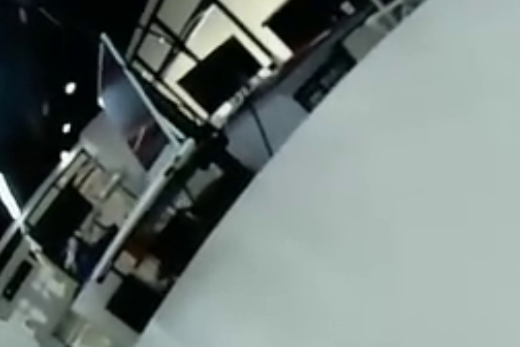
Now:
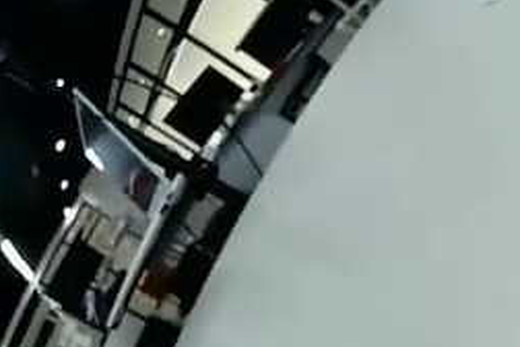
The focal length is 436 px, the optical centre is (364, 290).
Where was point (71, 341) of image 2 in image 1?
[44, 286]
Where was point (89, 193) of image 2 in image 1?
[89, 140]
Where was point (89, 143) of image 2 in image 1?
[103, 91]
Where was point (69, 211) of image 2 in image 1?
[66, 155]
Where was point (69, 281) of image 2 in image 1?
[53, 226]
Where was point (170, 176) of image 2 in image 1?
[181, 140]
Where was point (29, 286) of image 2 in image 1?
[14, 224]
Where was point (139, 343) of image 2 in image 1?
[113, 300]
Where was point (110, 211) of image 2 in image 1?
[106, 163]
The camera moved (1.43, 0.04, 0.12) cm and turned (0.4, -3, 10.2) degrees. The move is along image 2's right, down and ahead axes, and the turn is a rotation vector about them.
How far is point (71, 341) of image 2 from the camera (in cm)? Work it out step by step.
Match in image 1: (44, 286)
Lens distortion: too large to triangulate
Depth ~ 355.8 cm
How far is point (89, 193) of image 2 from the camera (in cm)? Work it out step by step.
Match in image 1: (89, 140)
Lens distortion: too large to triangulate
Depth ~ 383.9 cm
